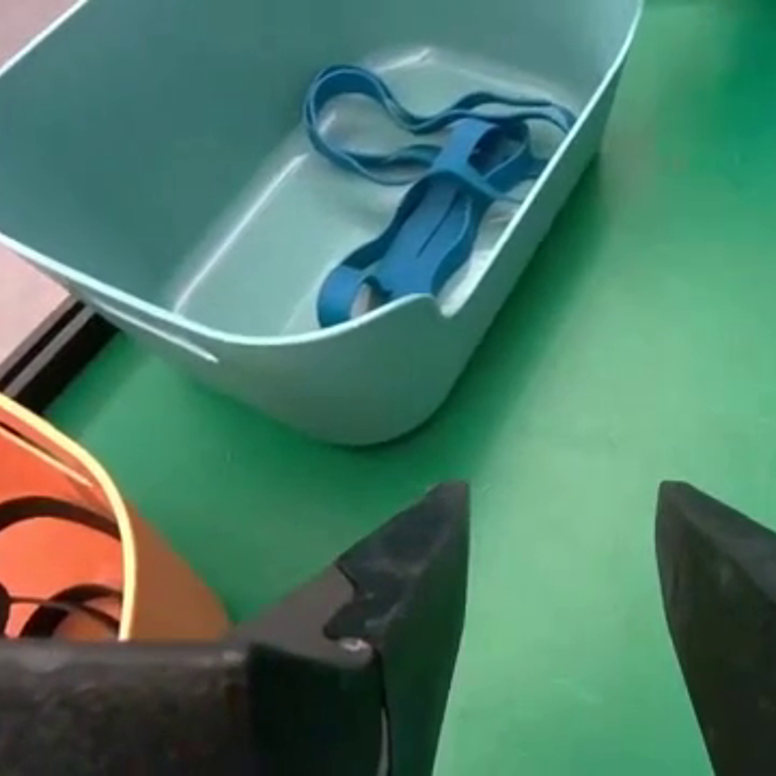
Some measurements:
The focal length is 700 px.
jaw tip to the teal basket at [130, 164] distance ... 10.9 inches
